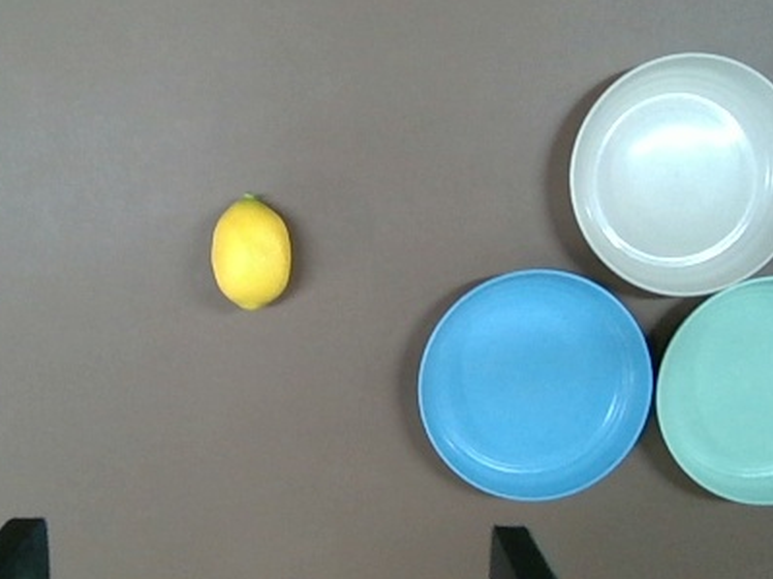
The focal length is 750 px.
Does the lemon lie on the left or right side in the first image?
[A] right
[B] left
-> B
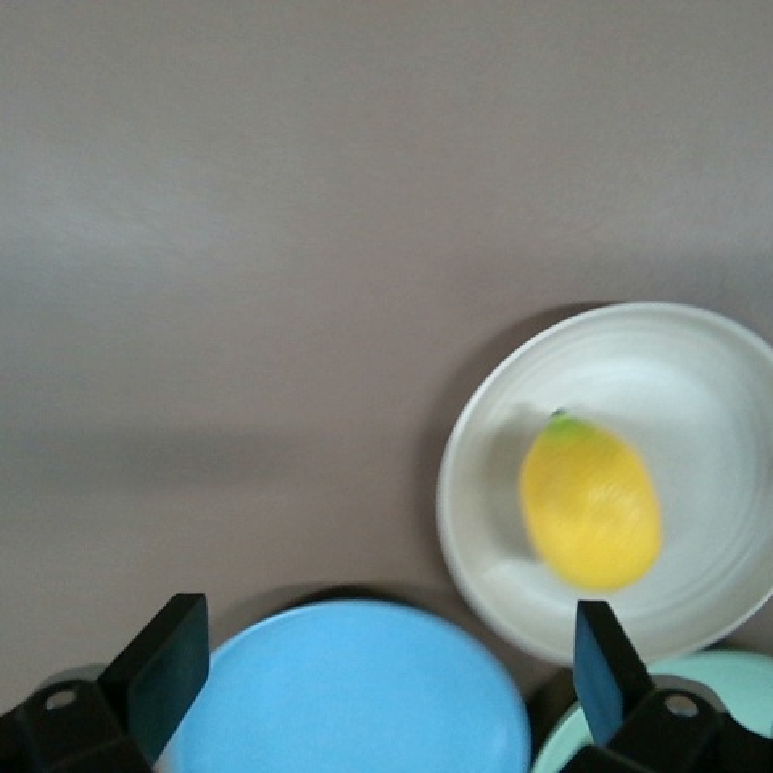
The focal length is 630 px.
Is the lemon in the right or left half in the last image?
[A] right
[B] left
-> A
